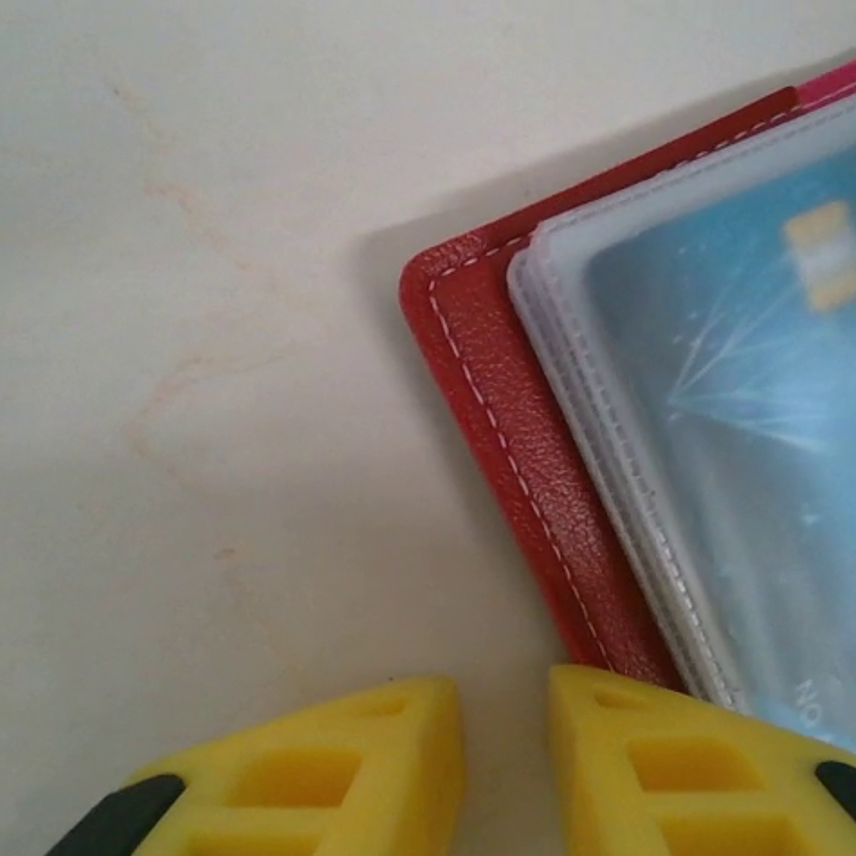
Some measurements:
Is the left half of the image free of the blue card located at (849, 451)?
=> Yes
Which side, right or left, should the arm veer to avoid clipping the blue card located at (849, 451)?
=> Left
